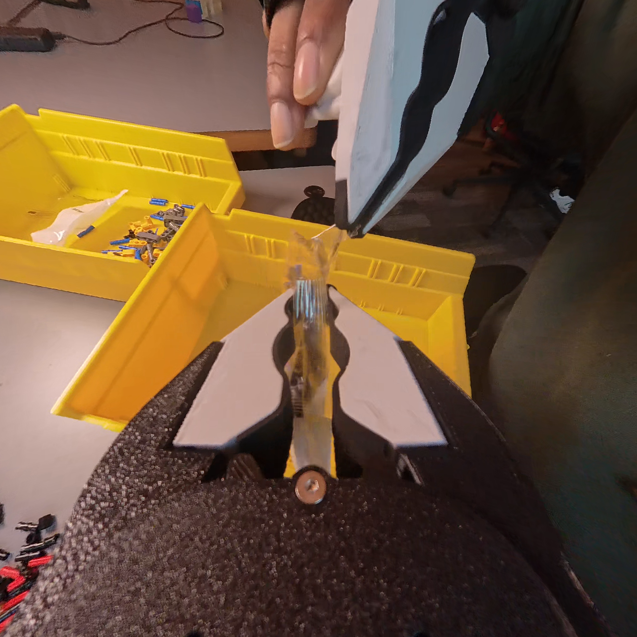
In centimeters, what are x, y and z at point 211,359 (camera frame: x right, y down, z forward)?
(-3.5, 1.3, 8.8)

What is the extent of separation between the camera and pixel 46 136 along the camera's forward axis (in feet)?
1.191

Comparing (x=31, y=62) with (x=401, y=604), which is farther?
(x=31, y=62)

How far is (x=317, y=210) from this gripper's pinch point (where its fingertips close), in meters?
0.291

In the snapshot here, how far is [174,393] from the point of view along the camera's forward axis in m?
0.076

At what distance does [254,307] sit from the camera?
1.081ft

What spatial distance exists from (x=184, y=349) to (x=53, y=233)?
222 mm

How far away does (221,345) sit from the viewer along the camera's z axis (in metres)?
0.094

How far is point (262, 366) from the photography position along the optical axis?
0.086 metres

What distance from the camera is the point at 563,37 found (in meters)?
0.235

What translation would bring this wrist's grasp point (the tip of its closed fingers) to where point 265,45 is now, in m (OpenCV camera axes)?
(-0.129, -0.646, 0.495)

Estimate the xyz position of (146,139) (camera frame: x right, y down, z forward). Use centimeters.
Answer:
(-22.4, -23.4, 34.8)

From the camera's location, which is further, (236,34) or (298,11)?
(236,34)

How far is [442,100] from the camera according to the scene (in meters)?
0.097

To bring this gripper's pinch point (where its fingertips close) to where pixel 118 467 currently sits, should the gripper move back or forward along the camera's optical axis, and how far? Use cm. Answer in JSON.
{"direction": "back", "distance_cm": 9.4}

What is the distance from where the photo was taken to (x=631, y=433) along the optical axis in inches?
6.61

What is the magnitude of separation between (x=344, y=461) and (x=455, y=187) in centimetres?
188.6

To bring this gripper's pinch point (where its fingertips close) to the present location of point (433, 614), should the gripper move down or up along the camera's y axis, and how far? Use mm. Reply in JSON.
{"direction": "down", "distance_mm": 57}

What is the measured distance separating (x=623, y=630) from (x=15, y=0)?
4.931 ft

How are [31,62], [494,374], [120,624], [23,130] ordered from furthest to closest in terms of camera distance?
[31,62], [23,130], [494,374], [120,624]

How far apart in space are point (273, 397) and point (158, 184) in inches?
17.62

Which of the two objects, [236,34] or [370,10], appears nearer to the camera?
[370,10]

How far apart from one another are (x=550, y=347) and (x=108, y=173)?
0.579 metres

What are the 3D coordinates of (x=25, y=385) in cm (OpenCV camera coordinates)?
(-29.3, 6.7, 26.7)

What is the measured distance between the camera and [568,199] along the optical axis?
1.575 meters

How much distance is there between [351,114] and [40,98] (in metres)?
0.663

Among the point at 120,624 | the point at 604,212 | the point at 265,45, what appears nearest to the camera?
the point at 120,624
